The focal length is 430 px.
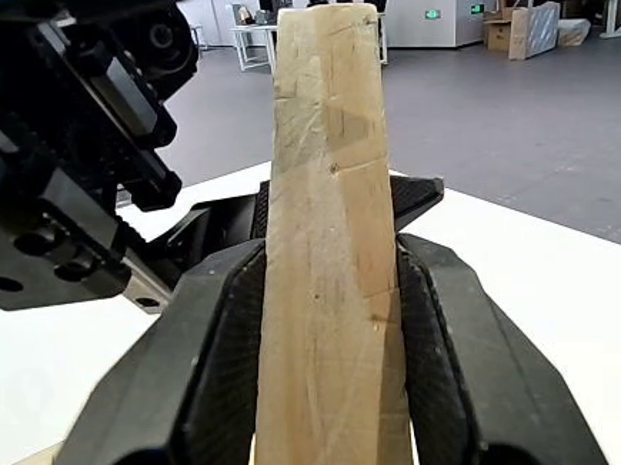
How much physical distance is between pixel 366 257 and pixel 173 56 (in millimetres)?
107

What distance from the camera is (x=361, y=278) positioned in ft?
0.303

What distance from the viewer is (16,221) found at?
3.48 inches

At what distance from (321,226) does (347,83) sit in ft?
0.136

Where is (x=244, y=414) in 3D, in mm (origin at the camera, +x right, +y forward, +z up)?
(-12, 78, -32)

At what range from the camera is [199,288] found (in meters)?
0.077

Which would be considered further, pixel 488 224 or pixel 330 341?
pixel 488 224

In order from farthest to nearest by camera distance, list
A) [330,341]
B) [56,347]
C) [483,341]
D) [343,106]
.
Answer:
[56,347] → [343,106] → [330,341] → [483,341]

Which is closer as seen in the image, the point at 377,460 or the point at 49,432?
the point at 377,460

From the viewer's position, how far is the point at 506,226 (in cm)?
48.7

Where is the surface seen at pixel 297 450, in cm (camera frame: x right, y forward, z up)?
(-0.2, 8.2, -4.1)

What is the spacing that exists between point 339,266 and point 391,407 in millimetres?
30

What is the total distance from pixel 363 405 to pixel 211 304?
0.035 metres

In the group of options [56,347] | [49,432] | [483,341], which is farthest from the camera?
[56,347]

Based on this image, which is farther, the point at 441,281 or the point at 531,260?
the point at 531,260

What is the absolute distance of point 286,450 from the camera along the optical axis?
8.2 cm

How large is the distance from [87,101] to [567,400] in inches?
5.28

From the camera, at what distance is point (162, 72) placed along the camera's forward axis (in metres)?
0.153

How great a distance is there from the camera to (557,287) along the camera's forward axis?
0.381 meters

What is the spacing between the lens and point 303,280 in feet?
0.308

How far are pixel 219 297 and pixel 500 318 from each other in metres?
0.045

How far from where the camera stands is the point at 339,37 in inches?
4.68

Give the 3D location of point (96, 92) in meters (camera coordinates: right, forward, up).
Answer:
(-0.062, 0.127, 0.041)
